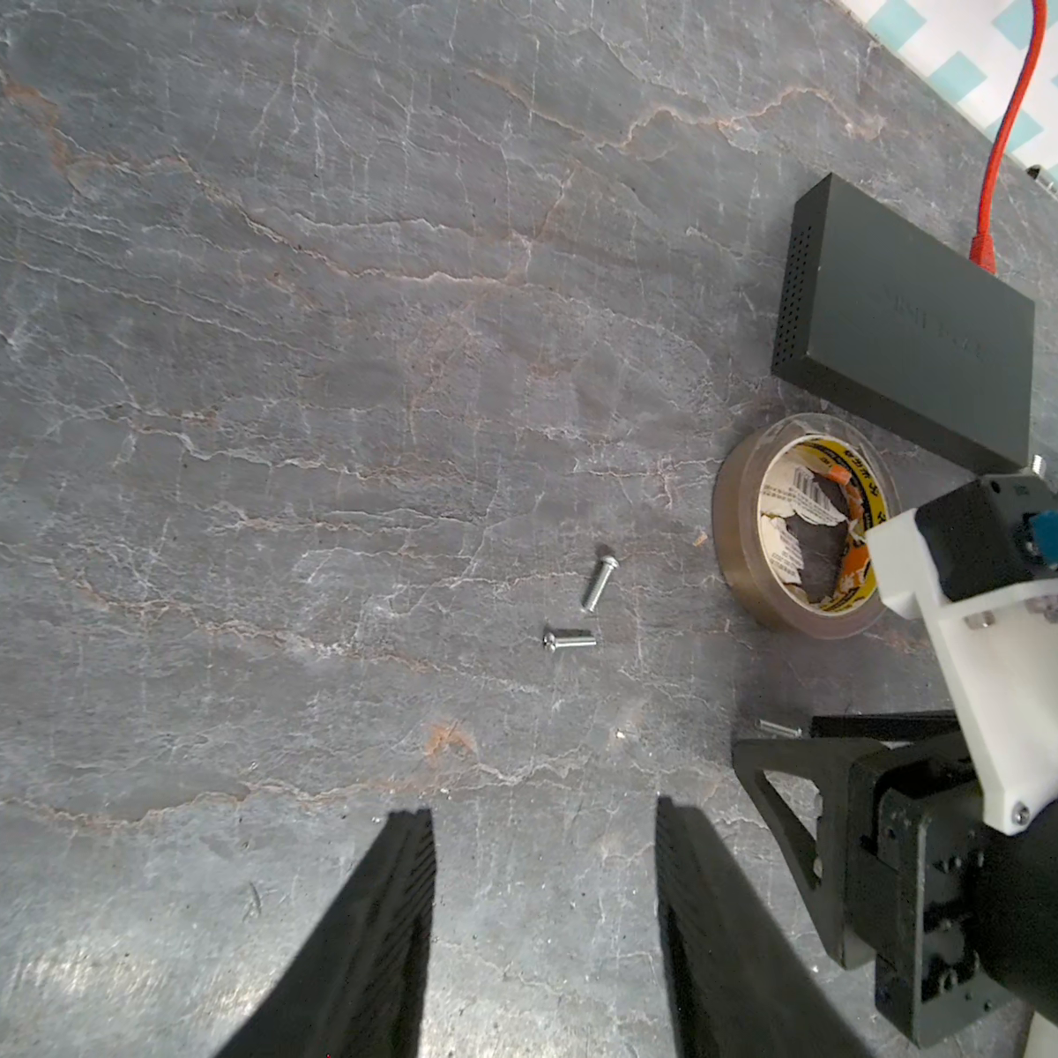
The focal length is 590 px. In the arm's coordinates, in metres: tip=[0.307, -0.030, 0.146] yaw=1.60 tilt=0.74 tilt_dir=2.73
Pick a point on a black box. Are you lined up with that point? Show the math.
Black box: at (901, 332)
Going straight down, the gripper lands at: (406, 726)
Error right in the image ≈ 0.241 m
Error up in the image ≈ 0.173 m
Image right, in the arm's axes = (cos(yaw), sin(yaw)) = (cos(1.60), sin(1.60)) = (-0.029, 1.000)
Image up, in the arm's axes = (-sin(yaw), cos(yaw)) = (-1.000, -0.029)
Move = error right · image right + error up · image up = 0.241 · (-0.029, 1.000) + 0.173 · (-1.000, -0.029) = (-0.180, 0.236) m
Target = tip + move = (0.307, -0.030) + (-0.180, 0.236) = (0.127, 0.206) m
Length of the move = √((-0.180)² + 0.236²) = 0.297 m
Lined up (within 0.02 m)? 0.297 ≥ 0.02, so no
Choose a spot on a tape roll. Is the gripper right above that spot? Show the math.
Tape roll: at (813, 443)
Going straight down, the gripper lands at: (406, 726)
Error right in the image ≈ 0.186 m
Error up in the image ≈ 0.116 m
Image right, in the arm's axes = (cos(yaw), sin(yaw)) = (cos(1.60), sin(1.60)) = (-0.029, 1.000)
Image up, in the arm's axes = (-sin(yaw), cos(yaw)) = (-1.000, -0.029)
Move = error right · image right + error up · image up = 0.186 · (-0.029, 1.000) + 0.116 · (-1.000, -0.029) = (-0.121, 0.183) m
Target = tip + move = (0.307, -0.030) + (-0.121, 0.183) = (0.186, 0.153) m
Length of the move = √((-0.121)² + 0.183²) = 0.219 m
Lined up (within 0.02 m)? 0.219 ≥ 0.02, so no
